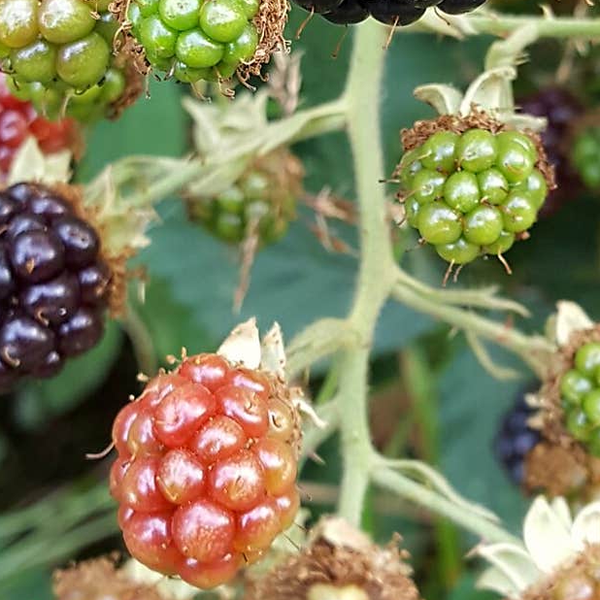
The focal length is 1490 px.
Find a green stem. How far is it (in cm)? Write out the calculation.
Position in the image: (367, 265)
Edges: (352, 521), (372, 22)
Span in the image = √((372 - 352)² + (521 - 22)²) = 499 px
Physical span ≈ 4.8 cm
Depth = focal length × physical span / span in the image = 1490 × 4.8 / 499 = 14.3 cm
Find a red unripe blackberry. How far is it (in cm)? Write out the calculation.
Position in the image: (205, 468)
Edges: (180, 576), (229, 360)
Span in the image = √((229 - 180)² + (576 - 360)²) = 221 px
Physical span ≈ 1.7 cm
Depth = focal length × physical span / span in the image = 1490 × 1.7 / 221 = 11.5 cm
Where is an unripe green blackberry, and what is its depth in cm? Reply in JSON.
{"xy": [53, 20], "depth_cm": 12.0}
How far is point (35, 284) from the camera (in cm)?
13.4
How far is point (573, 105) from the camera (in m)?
0.18
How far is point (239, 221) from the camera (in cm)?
15.8
